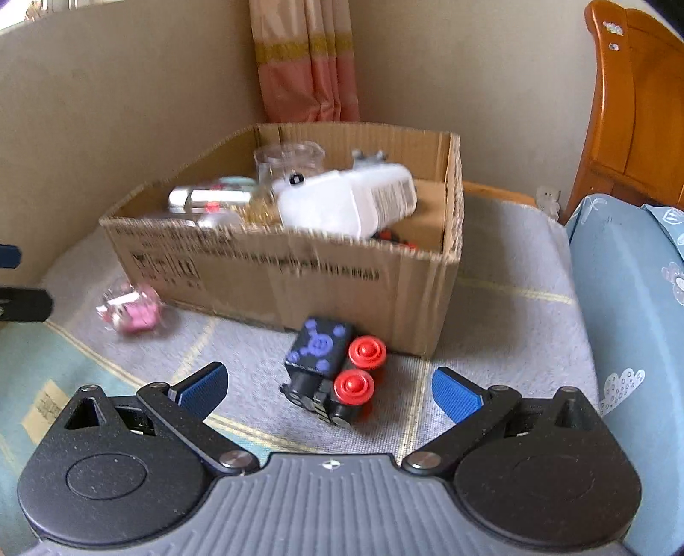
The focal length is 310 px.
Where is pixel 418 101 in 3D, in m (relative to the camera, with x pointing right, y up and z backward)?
(0.270, 0.591, -0.829)

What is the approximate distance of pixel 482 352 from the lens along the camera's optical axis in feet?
0.605

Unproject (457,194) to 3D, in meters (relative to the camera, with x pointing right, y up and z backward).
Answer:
(0.078, 0.061, -0.179)

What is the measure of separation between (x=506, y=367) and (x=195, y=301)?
0.216m

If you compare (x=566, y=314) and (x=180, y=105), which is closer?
(x=566, y=314)

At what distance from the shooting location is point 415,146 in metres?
0.319

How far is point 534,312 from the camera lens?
0.204m

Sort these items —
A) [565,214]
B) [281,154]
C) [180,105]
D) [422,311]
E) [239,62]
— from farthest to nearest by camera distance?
1. [565,214]
2. [239,62]
3. [180,105]
4. [281,154]
5. [422,311]

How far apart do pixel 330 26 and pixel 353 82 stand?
0.582 ft

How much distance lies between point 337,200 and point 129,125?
1.553ft

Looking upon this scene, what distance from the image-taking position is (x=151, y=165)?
1.577 feet

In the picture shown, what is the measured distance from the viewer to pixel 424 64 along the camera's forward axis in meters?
0.742

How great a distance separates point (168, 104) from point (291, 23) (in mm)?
316

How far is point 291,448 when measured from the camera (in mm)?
151

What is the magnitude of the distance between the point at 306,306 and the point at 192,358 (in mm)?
88

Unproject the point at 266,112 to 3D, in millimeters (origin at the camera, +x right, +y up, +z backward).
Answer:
(-167, 465, -719)

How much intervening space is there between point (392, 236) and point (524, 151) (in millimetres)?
914

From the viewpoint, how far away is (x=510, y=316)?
0.204 m

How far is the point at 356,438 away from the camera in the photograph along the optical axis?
15.4 centimetres

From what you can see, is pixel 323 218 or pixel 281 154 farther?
pixel 281 154

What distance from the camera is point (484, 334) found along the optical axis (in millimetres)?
195

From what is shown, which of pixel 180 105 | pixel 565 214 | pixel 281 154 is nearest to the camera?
pixel 281 154

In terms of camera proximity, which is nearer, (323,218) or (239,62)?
(323,218)
